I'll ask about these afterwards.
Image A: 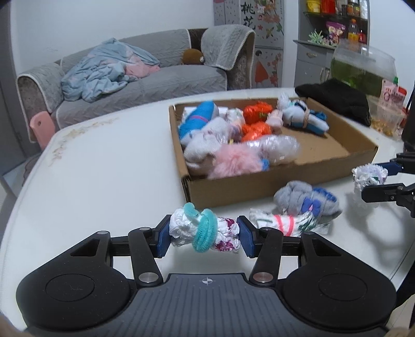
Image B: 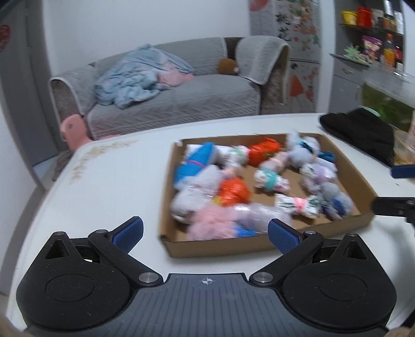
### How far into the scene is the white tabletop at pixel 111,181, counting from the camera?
about 37.1cm

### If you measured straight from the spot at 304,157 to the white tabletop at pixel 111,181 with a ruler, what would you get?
about 37.8cm

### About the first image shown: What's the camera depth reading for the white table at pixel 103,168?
about 28.8cm

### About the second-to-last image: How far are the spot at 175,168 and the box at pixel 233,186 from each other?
about 11.3cm

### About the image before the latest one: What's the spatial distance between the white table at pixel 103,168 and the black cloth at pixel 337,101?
about 60.5cm

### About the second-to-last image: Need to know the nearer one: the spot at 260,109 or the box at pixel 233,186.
the box at pixel 233,186

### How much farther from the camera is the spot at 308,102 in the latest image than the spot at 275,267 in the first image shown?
142.2cm

